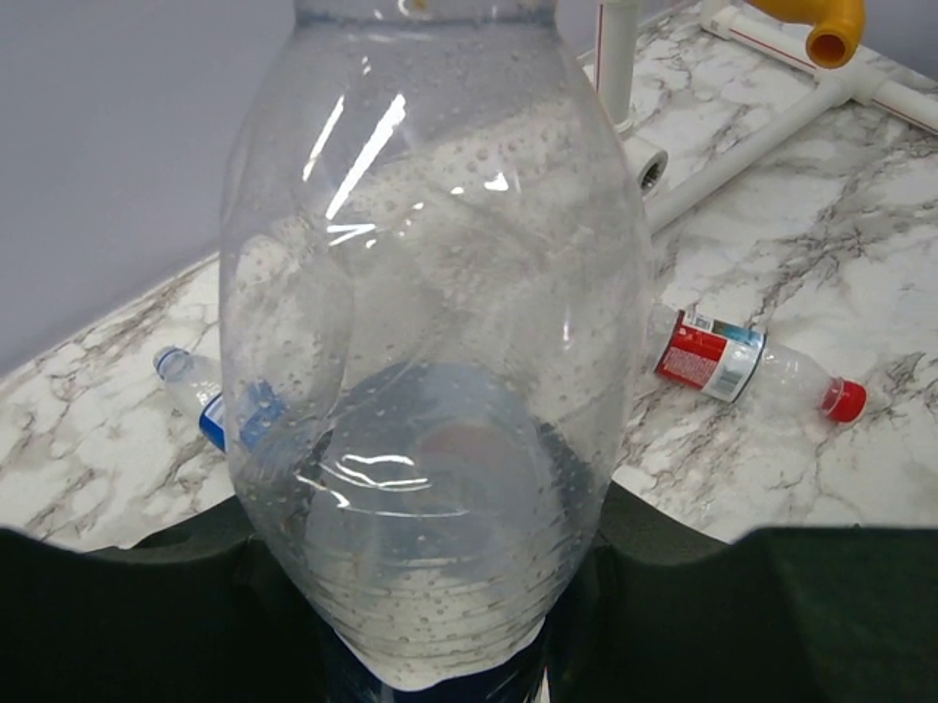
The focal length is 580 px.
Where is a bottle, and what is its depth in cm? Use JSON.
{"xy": [724, 359], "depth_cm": 42.9}
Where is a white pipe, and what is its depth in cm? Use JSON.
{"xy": [831, 91], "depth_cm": 60.9}
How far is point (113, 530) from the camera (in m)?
0.48
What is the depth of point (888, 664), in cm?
2.9
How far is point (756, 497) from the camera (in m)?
0.43
